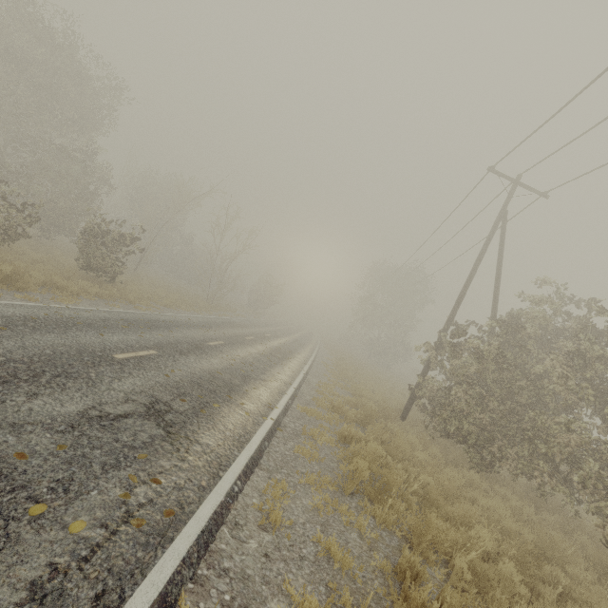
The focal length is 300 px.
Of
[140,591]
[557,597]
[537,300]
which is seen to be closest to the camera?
[140,591]

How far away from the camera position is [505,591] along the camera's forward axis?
4844 millimetres

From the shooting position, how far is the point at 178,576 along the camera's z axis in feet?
9.18

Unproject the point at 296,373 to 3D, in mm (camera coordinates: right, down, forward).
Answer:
(-318, 3121, 13586)

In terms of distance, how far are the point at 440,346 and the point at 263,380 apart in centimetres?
809

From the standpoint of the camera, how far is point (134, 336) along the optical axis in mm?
8766

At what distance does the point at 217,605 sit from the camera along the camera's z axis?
2.78 meters

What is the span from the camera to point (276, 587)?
323 cm

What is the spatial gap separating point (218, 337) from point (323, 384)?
5.29m

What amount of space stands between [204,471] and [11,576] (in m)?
2.26

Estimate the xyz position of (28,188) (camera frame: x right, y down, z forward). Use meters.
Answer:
(-18.35, -7.68, 20.22)

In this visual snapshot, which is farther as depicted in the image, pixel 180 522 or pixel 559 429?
pixel 559 429

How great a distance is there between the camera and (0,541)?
93.9 inches

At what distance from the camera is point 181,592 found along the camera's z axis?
274 cm

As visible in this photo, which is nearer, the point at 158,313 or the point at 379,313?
the point at 158,313

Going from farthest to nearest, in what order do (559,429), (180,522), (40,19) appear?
1. (40,19)
2. (559,429)
3. (180,522)

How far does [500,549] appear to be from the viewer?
5773 mm

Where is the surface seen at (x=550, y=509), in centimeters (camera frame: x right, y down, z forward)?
(783, 653, 966)

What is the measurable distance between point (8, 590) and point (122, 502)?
1.11 m

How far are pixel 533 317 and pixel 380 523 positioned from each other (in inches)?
404

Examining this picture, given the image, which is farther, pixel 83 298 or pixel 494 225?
pixel 494 225

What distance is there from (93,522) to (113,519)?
6.9 inches

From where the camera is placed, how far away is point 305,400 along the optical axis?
10.6 m
